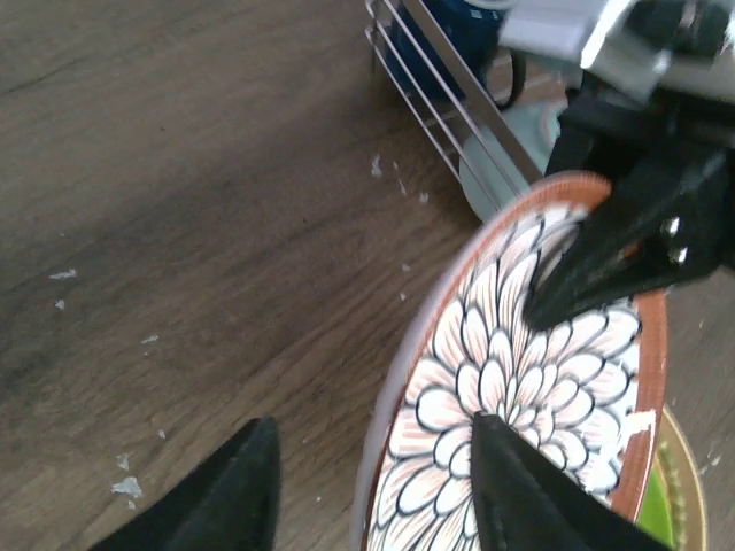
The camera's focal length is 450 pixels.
(1) I need to know if the blue mug at (464, 32) is closer than 200 millimetres to the camera.
Solution: no
(2) I need to know if the spot at pixel (202, 419) is closer than 400 millimetres to the camera.
Solution: yes
(3) I need to know if the spot at pixel (55, 145) is closer than 600 millimetres to the camera.
Solution: yes
(4) I need to know if the spot at pixel (57, 507) is closer than 200 millimetres to the camera.
Solution: no
